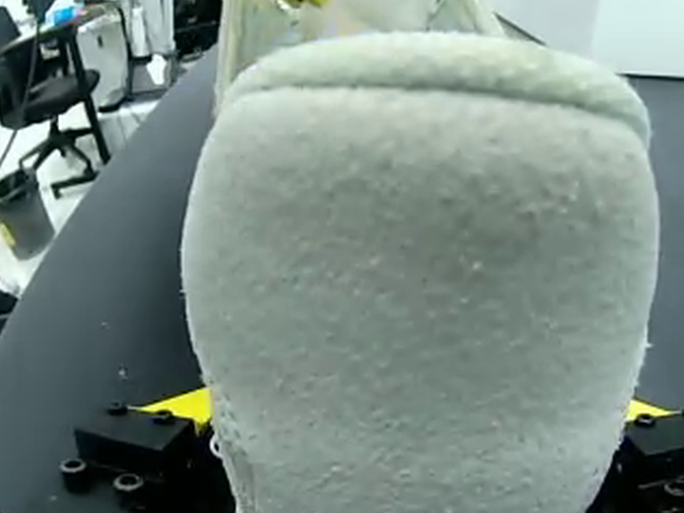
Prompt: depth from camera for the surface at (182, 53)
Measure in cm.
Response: Around 215.0 centimeters.

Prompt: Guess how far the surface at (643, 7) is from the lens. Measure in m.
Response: Around 0.310 meters.

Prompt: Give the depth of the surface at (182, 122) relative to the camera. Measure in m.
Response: Around 0.341 meters.

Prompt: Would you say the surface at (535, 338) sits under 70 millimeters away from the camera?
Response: Yes.

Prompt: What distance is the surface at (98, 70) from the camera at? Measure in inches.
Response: Around 81.6 inches.

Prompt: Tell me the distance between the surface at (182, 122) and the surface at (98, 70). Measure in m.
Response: Around 2.282 meters.

